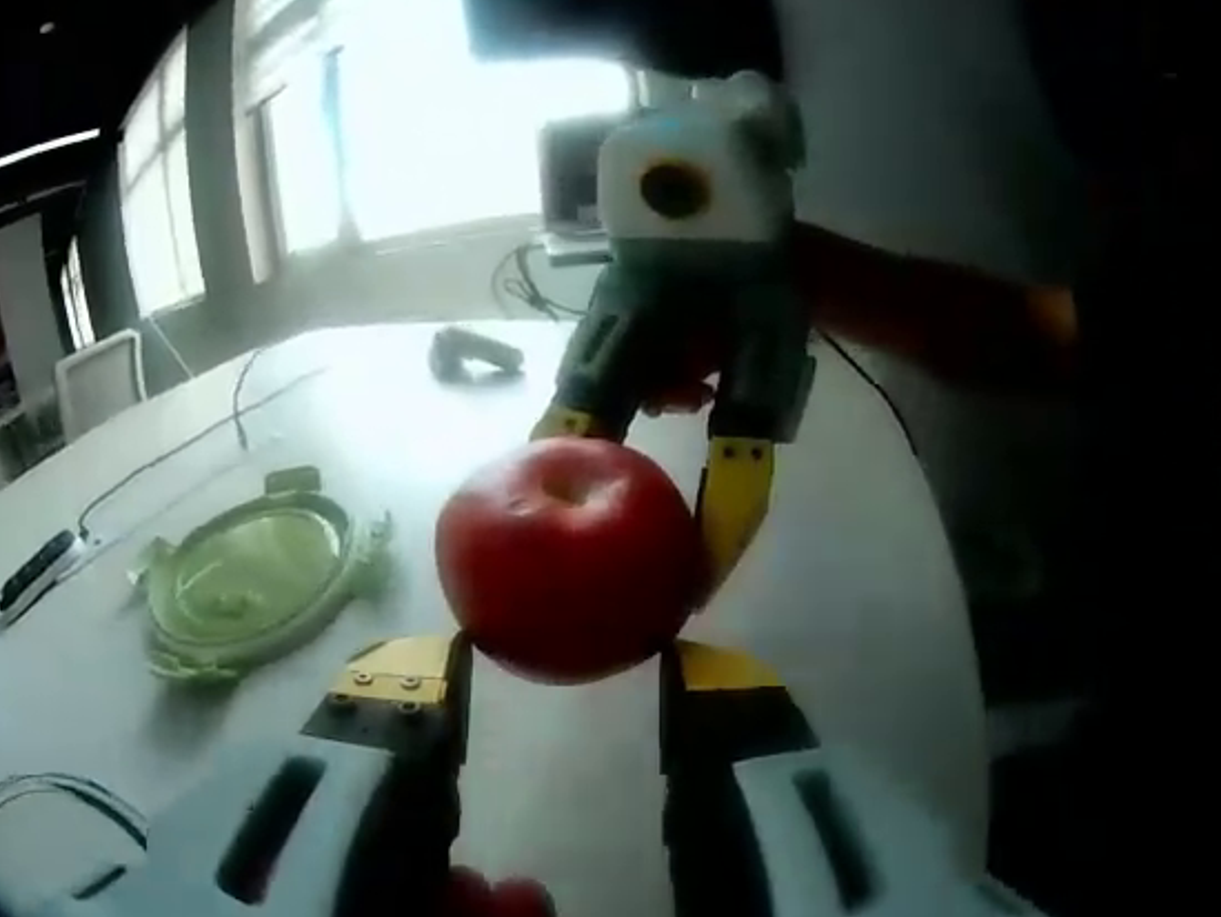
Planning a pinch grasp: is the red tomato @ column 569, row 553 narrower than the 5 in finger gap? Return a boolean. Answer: true
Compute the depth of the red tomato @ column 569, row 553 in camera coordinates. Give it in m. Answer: 0.10 m
